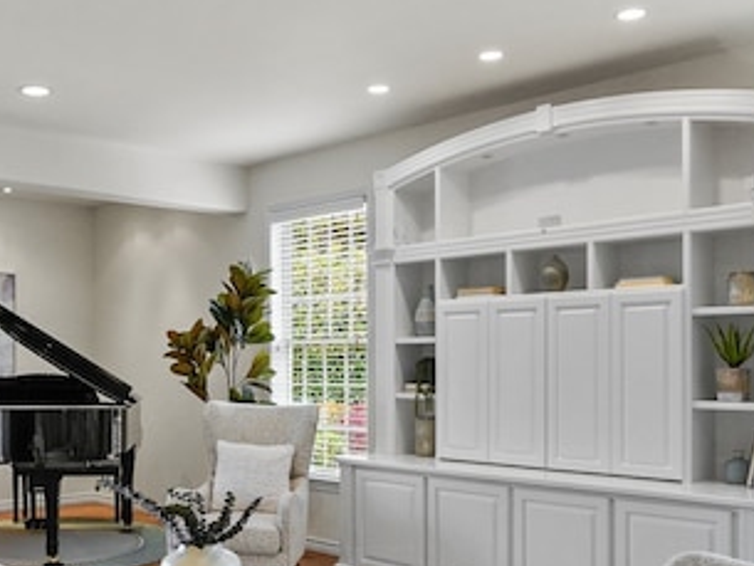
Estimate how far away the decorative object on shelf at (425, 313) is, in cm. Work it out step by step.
Opposite edges: (427, 284), (427, 336)
Actual span ≈ 30.3 cm
Span in pixels = 336 - 284 = 52 px
Focal length ≈ 960 px
Depth = focal length · actual span / span in pixels = 960 · 30.3 / 52 = 559.4 cm
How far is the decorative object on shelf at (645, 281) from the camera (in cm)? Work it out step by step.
Opposite edges: (613, 284), (677, 280)
Actual span ≈ 30.6 cm
Span in pixels = √((677 - 613)² + (284 - 280)²) = 64 px
Depth = focal length · actual span / span in pixels = 960 · 30.6 / 64 = 459.0 cm
